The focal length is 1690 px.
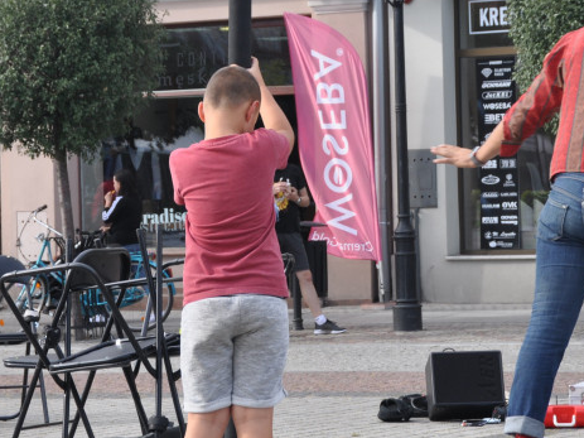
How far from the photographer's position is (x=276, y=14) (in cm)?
1912

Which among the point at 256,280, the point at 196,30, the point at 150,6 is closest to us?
the point at 256,280

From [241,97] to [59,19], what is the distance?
33.9 feet

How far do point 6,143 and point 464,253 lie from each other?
5.40m

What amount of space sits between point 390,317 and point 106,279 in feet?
28.4

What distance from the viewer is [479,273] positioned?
18.3 m

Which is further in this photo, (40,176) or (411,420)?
(40,176)

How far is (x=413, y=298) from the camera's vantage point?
15025mm

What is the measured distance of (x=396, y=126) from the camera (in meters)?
15.3

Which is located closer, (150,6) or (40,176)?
(150,6)

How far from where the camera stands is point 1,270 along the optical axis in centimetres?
1053

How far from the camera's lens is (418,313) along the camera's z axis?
1504cm

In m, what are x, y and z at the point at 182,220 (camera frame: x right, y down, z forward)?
(-1.28, 0.01, 19.75)

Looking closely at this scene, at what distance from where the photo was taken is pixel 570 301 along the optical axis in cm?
635

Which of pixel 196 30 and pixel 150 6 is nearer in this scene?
pixel 150 6

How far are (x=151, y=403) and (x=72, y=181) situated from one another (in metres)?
10.2

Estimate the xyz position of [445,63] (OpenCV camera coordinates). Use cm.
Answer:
(167, -169, 1833)

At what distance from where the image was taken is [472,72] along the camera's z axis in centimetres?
1849

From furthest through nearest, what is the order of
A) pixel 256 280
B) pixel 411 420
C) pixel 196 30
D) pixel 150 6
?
pixel 196 30, pixel 150 6, pixel 411 420, pixel 256 280

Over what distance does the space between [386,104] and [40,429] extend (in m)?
9.79

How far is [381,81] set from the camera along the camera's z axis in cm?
1853

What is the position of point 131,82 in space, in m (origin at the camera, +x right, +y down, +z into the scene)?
(-1.53, -1.30, 16.14)

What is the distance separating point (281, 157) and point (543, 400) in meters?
1.44
